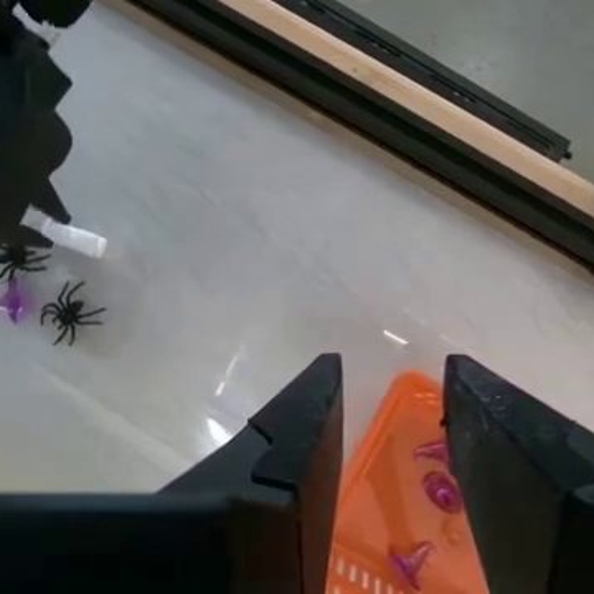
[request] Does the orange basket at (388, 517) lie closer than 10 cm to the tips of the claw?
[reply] No
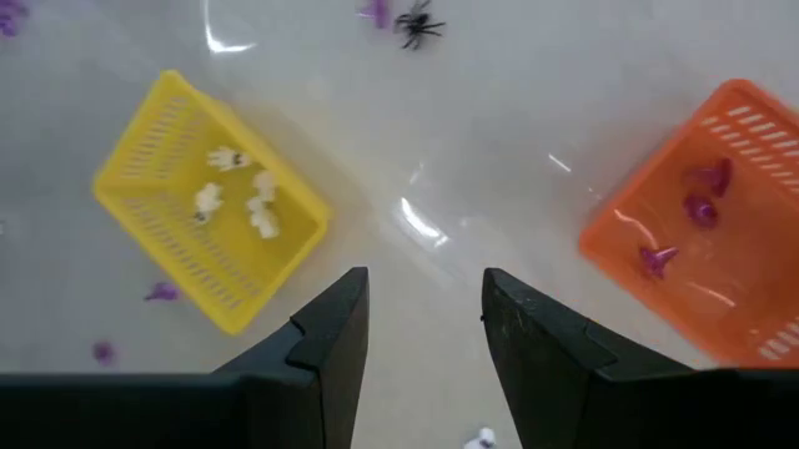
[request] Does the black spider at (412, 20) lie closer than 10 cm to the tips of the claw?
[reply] No
